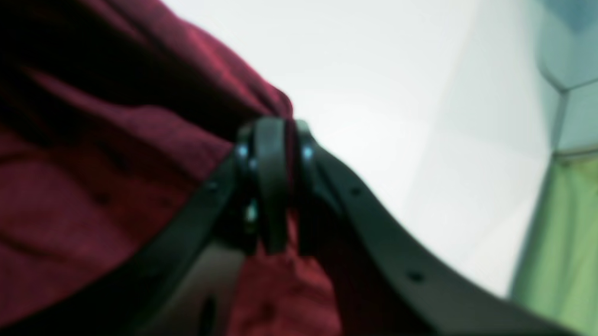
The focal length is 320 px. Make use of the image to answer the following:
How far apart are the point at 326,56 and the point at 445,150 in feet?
0.482

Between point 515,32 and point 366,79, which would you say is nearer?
point 366,79

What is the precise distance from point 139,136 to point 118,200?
1.45 inches

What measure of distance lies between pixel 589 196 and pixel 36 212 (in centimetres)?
55.1

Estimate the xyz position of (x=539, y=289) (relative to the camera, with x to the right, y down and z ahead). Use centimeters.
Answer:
(23.6, 12.0, 32.7)

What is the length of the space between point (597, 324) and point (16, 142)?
0.572 m

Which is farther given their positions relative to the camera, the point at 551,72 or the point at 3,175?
the point at 551,72

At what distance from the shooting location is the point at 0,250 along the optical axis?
5.92 inches

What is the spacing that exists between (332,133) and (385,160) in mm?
55

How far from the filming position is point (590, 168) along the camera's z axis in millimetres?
423

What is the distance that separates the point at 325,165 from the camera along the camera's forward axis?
9.3 centimetres

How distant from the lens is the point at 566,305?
0.351 metres

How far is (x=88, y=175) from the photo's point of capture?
171mm

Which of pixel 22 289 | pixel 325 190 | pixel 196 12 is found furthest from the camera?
pixel 196 12

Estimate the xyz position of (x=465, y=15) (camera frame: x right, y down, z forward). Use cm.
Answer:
(18.6, -17.1, 36.8)

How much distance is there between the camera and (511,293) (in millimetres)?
323

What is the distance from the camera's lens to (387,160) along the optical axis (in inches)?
11.09

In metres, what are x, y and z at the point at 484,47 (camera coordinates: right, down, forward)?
(0.209, -0.137, 0.374)

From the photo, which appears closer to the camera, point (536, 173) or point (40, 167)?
point (40, 167)

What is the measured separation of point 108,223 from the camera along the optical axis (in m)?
0.170

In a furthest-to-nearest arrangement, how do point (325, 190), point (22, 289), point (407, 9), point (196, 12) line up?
point (407, 9) → point (196, 12) → point (22, 289) → point (325, 190)

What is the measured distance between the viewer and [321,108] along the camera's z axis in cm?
26.1

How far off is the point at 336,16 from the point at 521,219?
284 millimetres
